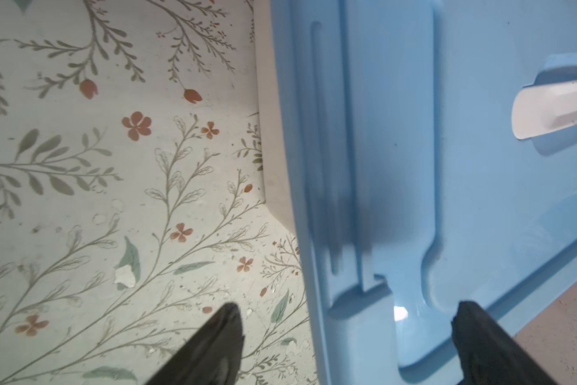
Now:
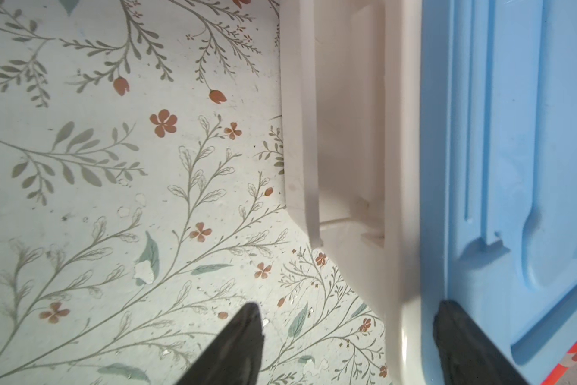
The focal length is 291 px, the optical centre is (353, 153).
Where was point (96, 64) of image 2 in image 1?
[58, 66]
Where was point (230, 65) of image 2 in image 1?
[204, 63]
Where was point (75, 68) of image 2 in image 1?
[35, 71]
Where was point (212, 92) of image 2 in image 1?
[187, 92]
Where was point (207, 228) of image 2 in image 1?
[187, 228]
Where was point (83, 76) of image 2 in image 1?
[45, 80]
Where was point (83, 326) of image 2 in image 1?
[64, 335]
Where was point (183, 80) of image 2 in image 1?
[156, 81]
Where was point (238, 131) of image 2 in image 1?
[215, 130]
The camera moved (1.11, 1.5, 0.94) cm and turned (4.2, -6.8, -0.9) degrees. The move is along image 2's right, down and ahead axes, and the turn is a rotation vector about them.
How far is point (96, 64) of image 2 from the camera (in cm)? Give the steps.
In image 1: (58, 66)
Lens distortion: small
Corrected for the turn = (58, 66) rotated by (-4.2, 6.8, 0.9) degrees = (126, 92)
Shift in x = 126 - 96 = 30 px
Pixels from centre = 126 - 353 = -227 px
Depth = (focal length × move right - pixels from centre × move ahead) / shift = (291 × 1.11 - (-227) × 0.94) / 30 = (323.01 - (-213.38)) / 30 = 536.39 / 30 = 17.9 cm
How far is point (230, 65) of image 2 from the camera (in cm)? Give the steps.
In image 1: (204, 63)
Lens distortion: small, but non-square pixels can throw off triangulation
Depth ≈ 22.3 cm
